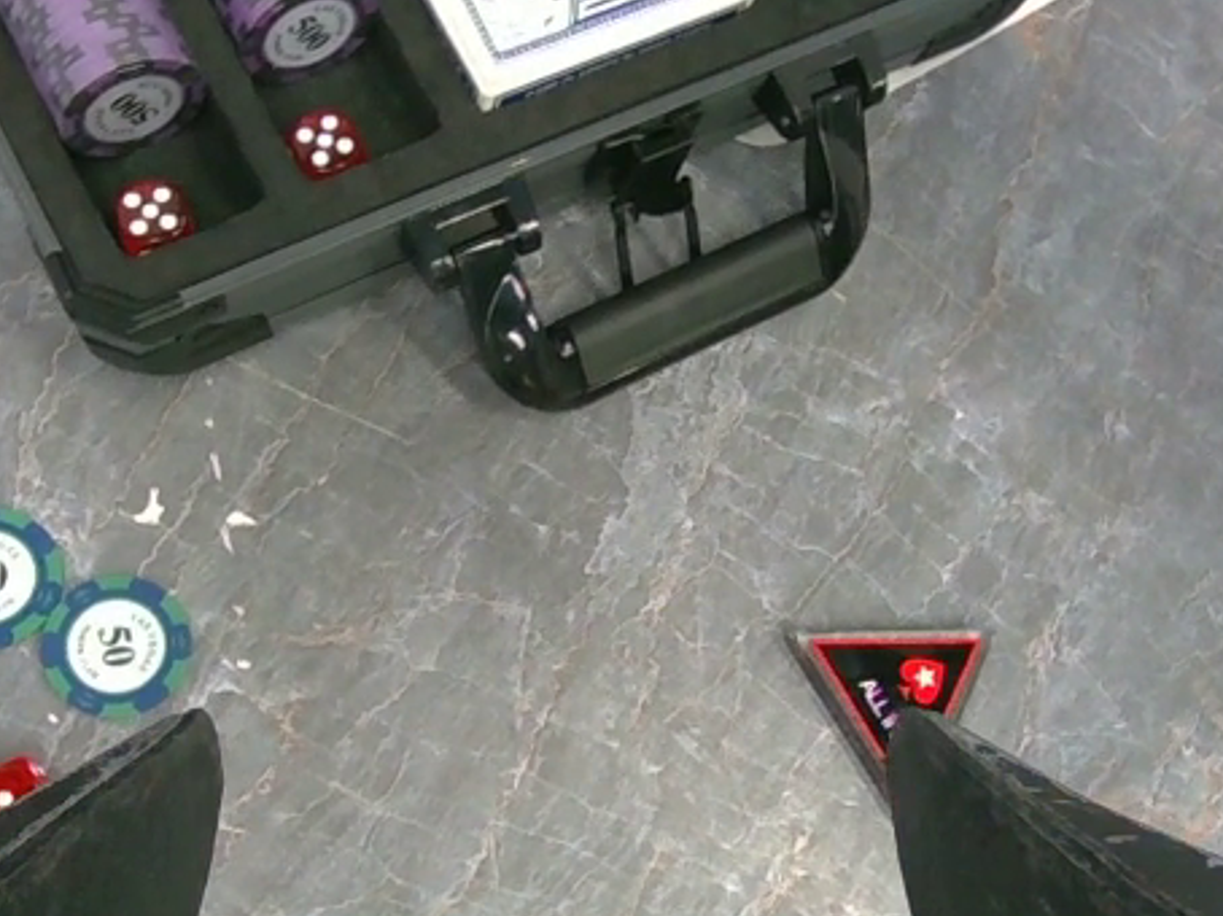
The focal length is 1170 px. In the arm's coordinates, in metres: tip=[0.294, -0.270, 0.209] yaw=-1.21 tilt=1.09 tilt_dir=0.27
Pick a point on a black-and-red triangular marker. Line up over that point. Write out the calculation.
Black-and-red triangular marker: pixel (893, 677)
Spot straight below the gripper: (448, 792)
Offset right in the image ≈ 0.138 m
Offset up in the image ≈ 0.034 m
Image right, in the arm's axes = (cos(yaw), sin(yaw)) = (cos(-1.21), sin(-1.21)) = (0.353, -0.936)
Image up, in the arm's axes = (-sin(yaw), cos(yaw)) = (0.936, 0.353)
Move = offset right · image right + offset up · image up = 0.138 · (0.353, -0.936) + 0.034 · (0.936, 0.353) = (0.081, -0.117) m
Target = tip + move = (0.294, -0.270) + (0.081, -0.117) = (0.375, -0.387) m
Distance to move = √(0.081² + (-0.117)²) = 0.142 m
Already lined up (within 0.02 m)? 0.142 ≥ 0.02, so no
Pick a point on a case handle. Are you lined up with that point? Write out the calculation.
Case handle: pixel (696, 281)
Spot straight below the gripper: (448, 792)
Offset right in the image ≈ 0.071 m
Offset up in the image ≈ 0.152 m
Image right, in the arm's axes = (cos(yaw), sin(yaw)) = (cos(-1.21), sin(-1.21)) = (0.353, -0.936)
Image up, in the arm's axes = (-sin(yaw), cos(yaw)) = (0.936, 0.353)
Move = offset right · image right + offset up · image up = 0.071 · (0.353, -0.936) + 0.152 · (0.936, 0.353) = (0.167, -0.013) m
Target = tip + move = (0.294, -0.270) + (0.167, -0.013) = (0.461, -0.283) m
Distance to move = √(0.167² + (-0.013)²) = 0.168 m
Lined up (within 0.02 m)? 0.168 ≥ 0.02, so no
